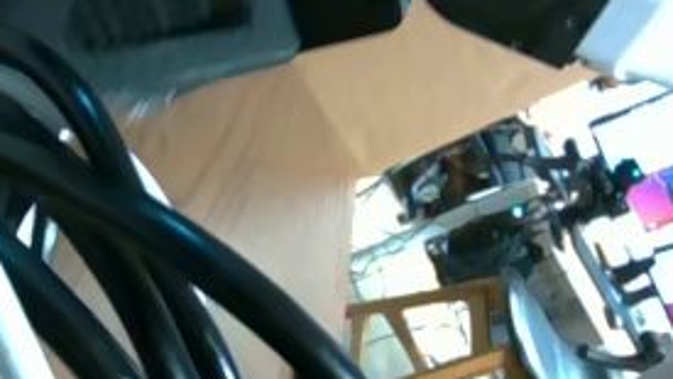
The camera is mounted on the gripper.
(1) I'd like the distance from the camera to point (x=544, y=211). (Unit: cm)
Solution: The camera is 300.6 cm from point (x=544, y=211).
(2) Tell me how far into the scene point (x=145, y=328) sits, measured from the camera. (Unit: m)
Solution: I'd estimate 0.086 m.
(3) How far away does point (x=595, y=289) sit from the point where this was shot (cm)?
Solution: Roughly 293.9 cm.
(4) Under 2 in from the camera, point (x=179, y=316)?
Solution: no
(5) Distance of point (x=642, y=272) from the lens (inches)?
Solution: It's 132.2 in away.
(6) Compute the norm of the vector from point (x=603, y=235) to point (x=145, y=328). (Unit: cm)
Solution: approx 338.3 cm
